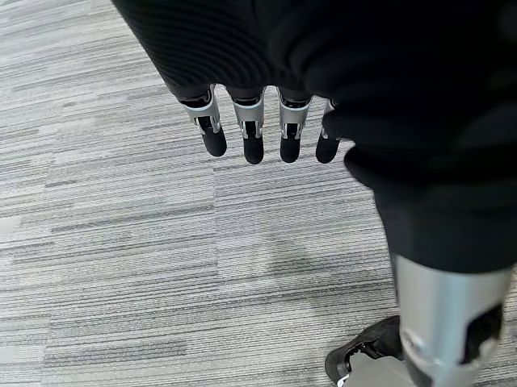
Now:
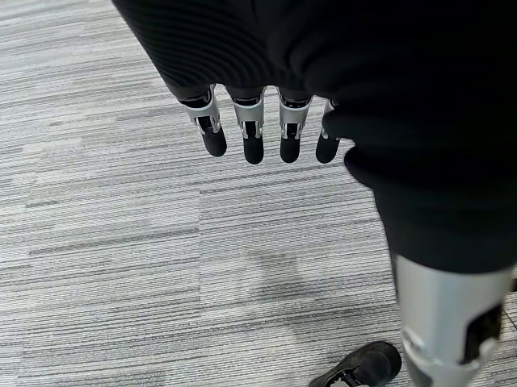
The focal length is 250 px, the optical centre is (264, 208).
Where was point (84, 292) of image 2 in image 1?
[106, 267]
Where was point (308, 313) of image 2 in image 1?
[326, 287]
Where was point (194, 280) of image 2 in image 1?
[211, 255]
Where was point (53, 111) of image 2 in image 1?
[66, 92]
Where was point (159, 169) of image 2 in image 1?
[172, 147]
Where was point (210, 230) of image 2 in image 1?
[225, 206]
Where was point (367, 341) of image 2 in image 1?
[386, 315]
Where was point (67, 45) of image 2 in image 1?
[76, 24]
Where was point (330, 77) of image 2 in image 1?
on the gripper
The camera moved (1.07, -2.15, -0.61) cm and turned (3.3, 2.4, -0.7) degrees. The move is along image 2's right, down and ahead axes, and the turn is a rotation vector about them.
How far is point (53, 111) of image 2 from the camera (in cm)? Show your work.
Match in image 1: (66, 92)
Lens distortion: small
With the camera's turn undone = (66, 92) rotated by (-3.3, -2.4, 0.7) degrees = (55, 103)
Shift in y = 103 - 111 = -8 px, too small to triangulate
Estimated depth: about 72.8 cm
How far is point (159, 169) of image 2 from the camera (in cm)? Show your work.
Match in image 1: (172, 147)
Lens distortion: small
With the camera's turn undone = (172, 147) rotated by (-3.3, -2.4, 0.7) degrees = (162, 160)
Shift in y = 160 - 169 = -9 px, too small to triangulate
Estimated depth: about 63.5 cm
